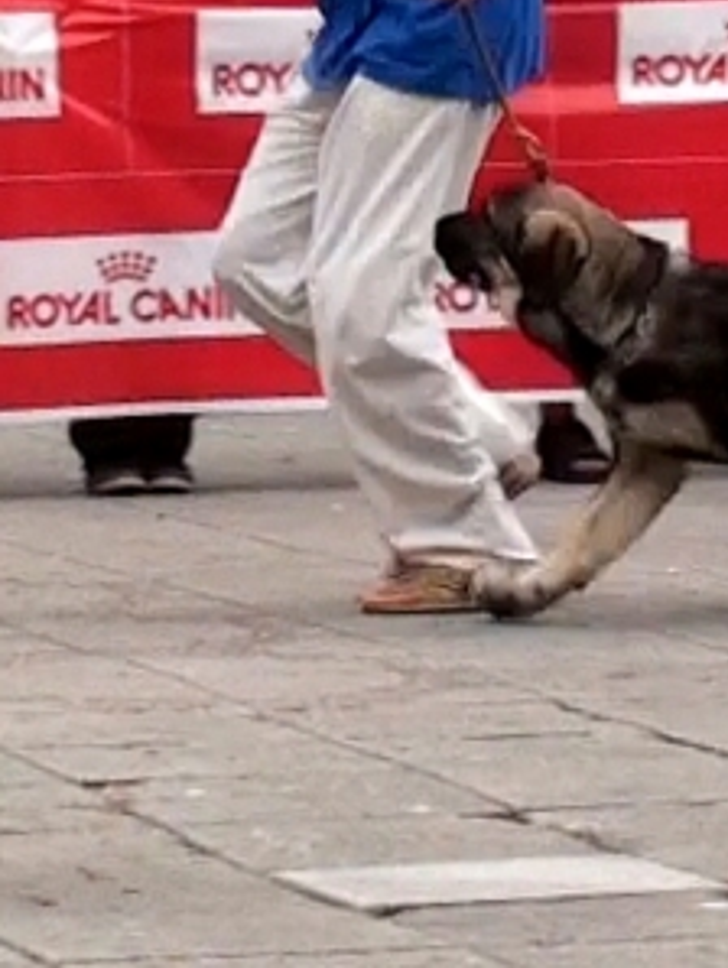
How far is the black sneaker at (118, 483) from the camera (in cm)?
1333.6
